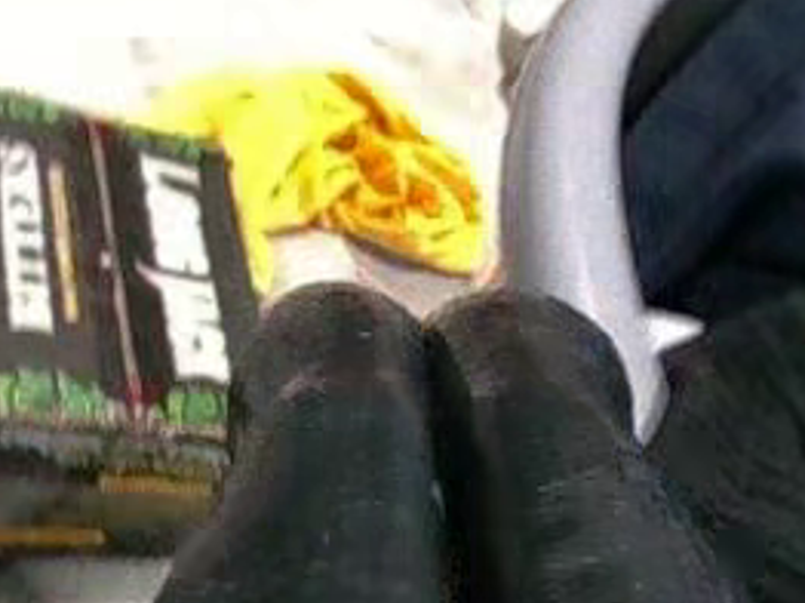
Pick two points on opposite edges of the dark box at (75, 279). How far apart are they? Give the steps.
Real span ≈ 27.9 cm
Edges: (26, 553), (104, 123)
Span in the image = √((104 − 26)² + (553 − 123)²) = 437 px
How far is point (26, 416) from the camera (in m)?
0.661
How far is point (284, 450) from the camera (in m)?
0.064
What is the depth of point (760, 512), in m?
0.125
